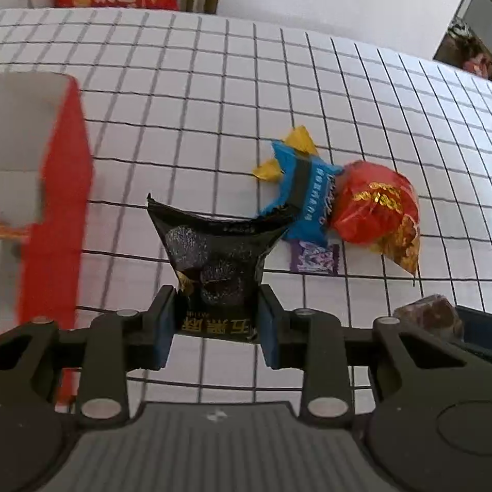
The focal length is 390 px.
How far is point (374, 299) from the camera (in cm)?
29.6
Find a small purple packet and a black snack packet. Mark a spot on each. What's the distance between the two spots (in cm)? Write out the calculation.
Small purple packet: at (309, 258), depth ≈ 30.1 cm
Black snack packet: at (217, 258), depth ≈ 13.4 cm
Difference across the image ≈ 7.9 cm
Depth difference = 30.1 − 13.4 = 16.7 cm
Distance = √(difference across the image² + depth difference²) = √(7.9² + 16.7²) = 18.5 cm
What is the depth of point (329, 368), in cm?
7.1
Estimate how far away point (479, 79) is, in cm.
53.5
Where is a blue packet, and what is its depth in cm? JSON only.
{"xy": [309, 174], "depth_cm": 30.0}
